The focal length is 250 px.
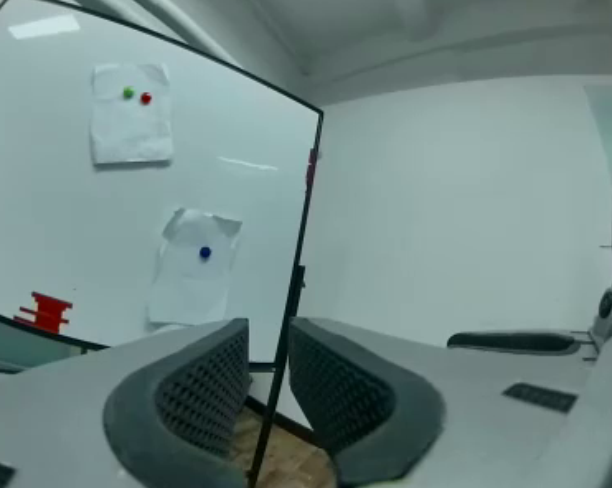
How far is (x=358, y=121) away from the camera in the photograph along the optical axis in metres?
1.827

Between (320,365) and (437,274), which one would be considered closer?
(320,365)

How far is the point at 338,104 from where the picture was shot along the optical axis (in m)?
1.987

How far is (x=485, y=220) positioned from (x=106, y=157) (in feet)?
5.488

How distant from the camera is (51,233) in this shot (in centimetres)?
40.6

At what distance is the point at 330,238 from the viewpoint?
1.736m

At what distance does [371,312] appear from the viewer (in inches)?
58.64

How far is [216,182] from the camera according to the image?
0.642 meters

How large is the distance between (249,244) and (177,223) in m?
0.213

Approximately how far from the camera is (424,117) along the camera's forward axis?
5.029ft

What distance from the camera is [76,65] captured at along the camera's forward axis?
1.251ft

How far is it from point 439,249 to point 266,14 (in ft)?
7.921

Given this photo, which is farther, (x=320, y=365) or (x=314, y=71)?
(x=314, y=71)

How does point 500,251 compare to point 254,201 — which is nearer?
point 254,201

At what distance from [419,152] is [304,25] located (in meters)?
1.698

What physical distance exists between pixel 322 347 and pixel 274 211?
0.678 meters

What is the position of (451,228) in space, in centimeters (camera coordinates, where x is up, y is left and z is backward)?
(6.6, -82.1, -134.0)

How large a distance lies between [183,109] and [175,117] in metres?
0.037

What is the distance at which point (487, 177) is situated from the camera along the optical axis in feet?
4.147

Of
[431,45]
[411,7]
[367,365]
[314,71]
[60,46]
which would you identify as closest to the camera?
[367,365]

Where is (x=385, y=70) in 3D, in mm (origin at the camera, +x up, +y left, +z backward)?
(1467, -736, -1806)

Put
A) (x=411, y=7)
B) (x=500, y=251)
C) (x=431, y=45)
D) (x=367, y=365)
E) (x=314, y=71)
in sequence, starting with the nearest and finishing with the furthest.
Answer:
1. (x=367, y=365)
2. (x=500, y=251)
3. (x=411, y=7)
4. (x=431, y=45)
5. (x=314, y=71)

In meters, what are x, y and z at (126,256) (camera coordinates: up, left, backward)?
(-0.045, 0.428, -0.514)
